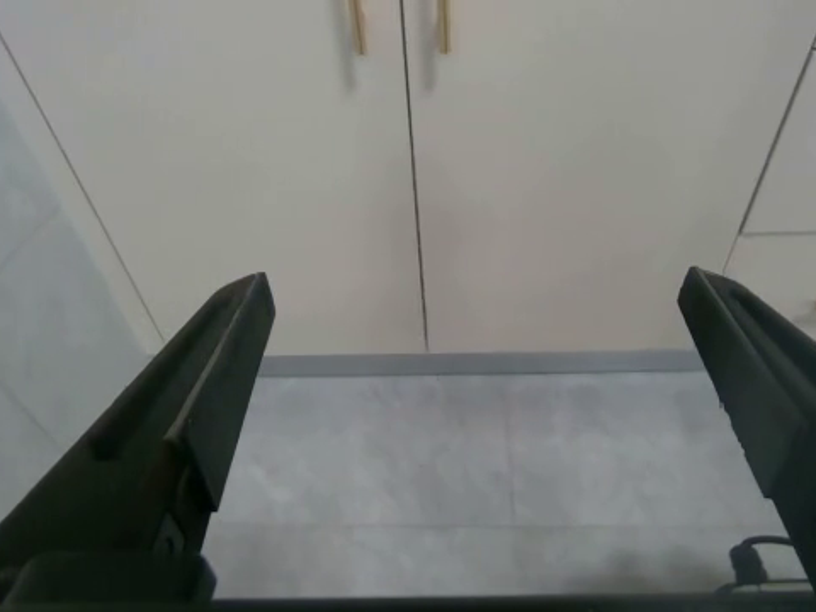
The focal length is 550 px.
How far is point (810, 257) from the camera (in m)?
0.724
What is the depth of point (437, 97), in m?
0.584
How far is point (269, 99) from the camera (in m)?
0.585
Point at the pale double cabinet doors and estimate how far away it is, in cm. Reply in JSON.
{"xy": [577, 153], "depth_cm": 62.7}
